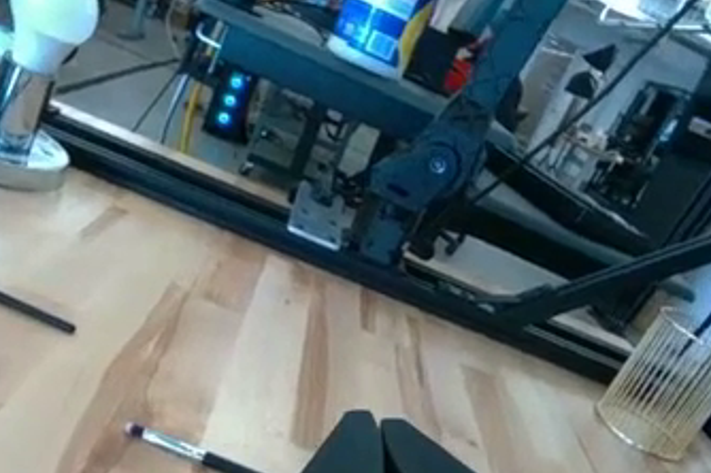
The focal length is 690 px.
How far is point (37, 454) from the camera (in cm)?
28.8
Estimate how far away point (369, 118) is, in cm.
89.1
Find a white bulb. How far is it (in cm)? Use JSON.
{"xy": [54, 3], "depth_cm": 47.0}
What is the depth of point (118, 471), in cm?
29.8
